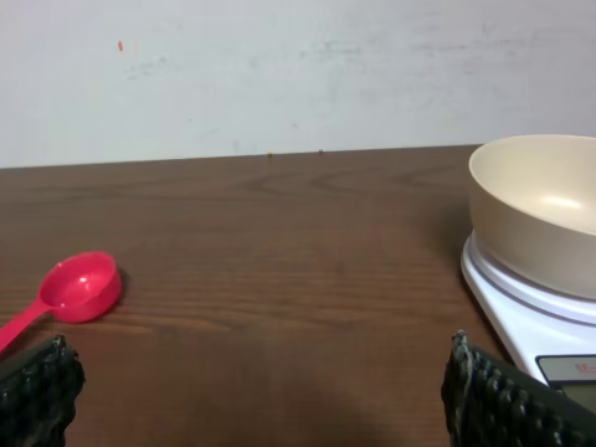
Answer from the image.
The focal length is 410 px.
Along the approach axis only, how far from the fingertips to the scoop near [81, 284] in centimetres?
Around 22.5 centimetres
Determine if the end effector, advanced 60 centimetres along its pointing direction, would still be short of the bowl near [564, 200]. (Y/N)
N
What's the forward offset of the scale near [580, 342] from the fingertips along the tool axis in centimetres?
Around 13.3 centimetres
The scoop near [81, 284] is on the left or the right of the end effector?
Left
